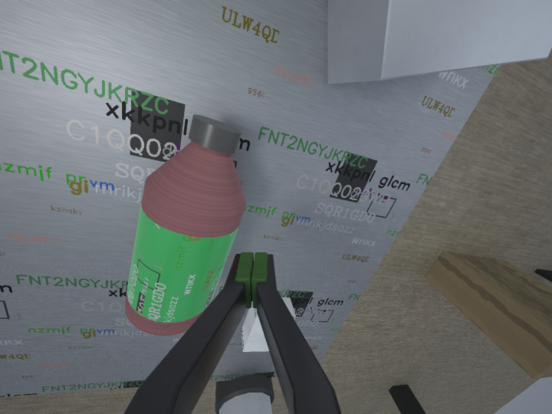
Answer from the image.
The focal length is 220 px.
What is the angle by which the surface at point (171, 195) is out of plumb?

47°

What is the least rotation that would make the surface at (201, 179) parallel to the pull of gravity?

56°

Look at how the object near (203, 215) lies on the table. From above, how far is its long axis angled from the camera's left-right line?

68°

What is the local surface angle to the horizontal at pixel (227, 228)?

41°

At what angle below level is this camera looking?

60°

